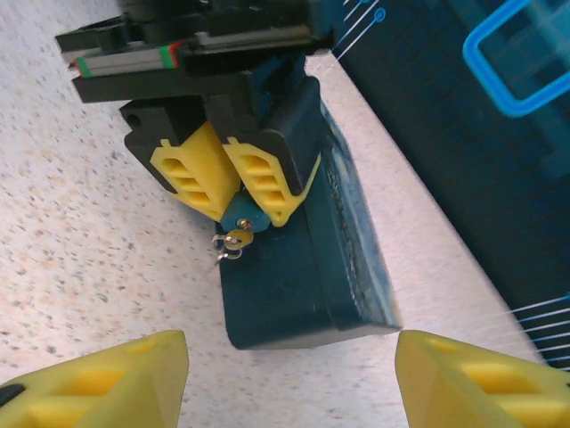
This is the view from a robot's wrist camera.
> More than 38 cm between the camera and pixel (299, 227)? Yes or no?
no
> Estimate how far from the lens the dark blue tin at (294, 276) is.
17.6 cm
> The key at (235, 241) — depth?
17.1 cm
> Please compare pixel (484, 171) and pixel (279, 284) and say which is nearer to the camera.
pixel (279, 284)
